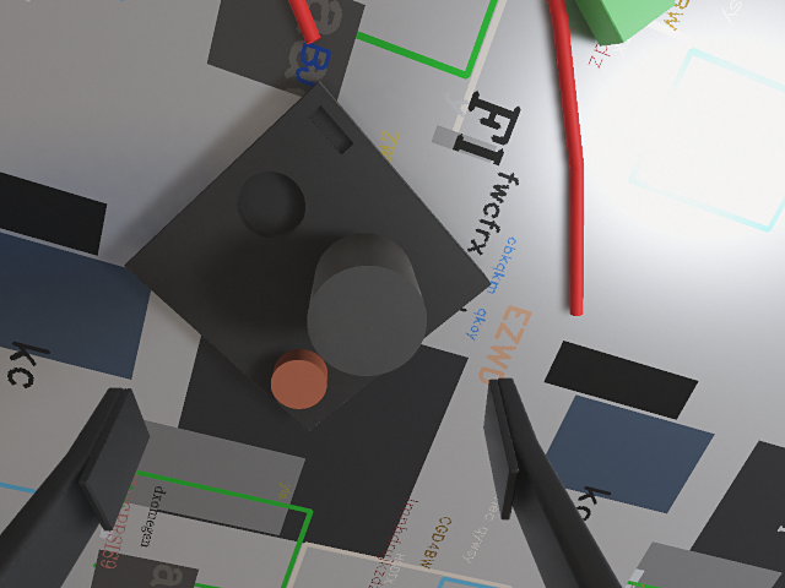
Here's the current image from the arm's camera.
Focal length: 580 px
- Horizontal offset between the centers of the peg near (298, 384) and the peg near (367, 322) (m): 0.05
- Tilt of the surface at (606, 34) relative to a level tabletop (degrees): 90
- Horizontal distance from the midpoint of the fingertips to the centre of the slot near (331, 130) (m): 0.06
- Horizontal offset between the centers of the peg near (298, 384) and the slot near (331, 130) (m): 0.11
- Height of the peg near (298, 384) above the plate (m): 0.01
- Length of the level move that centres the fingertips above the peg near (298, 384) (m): 0.05
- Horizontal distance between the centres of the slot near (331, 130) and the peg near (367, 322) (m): 0.07
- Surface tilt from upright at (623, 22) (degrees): 90
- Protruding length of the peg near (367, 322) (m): 0.05
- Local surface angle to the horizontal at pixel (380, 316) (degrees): 0
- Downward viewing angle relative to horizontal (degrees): 69
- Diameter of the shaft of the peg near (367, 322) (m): 0.04
